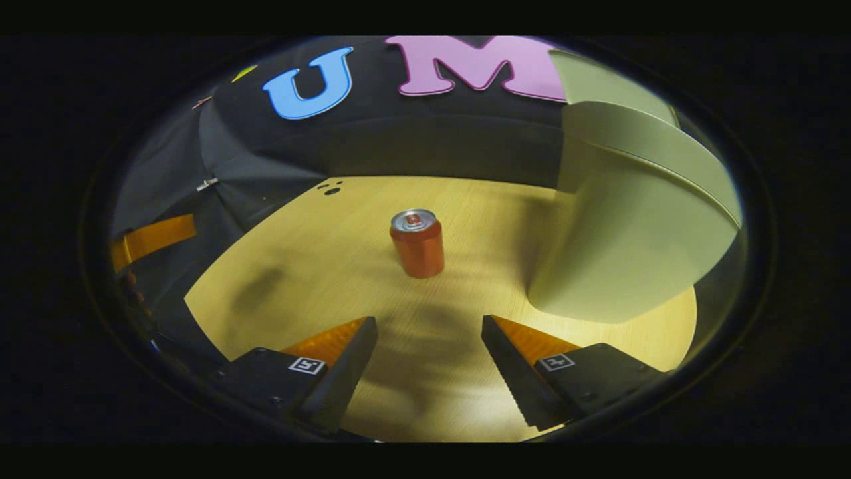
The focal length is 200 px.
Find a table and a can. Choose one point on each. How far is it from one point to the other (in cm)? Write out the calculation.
Table: at (319, 239), depth ≈ 38.8 cm
Can: at (417, 244), depth ≈ 24.3 cm
Difference in the image plane ≈ 22.0 cm
Depth difference = 38.8 - 24.3 = 14.5 cm
Distance = √(difference in the image plane² + depth difference²) = √(22.0² + 14.5²) = 26.3 cm
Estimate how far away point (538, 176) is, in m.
0.450
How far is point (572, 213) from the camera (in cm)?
12.6
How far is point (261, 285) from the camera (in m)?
0.311
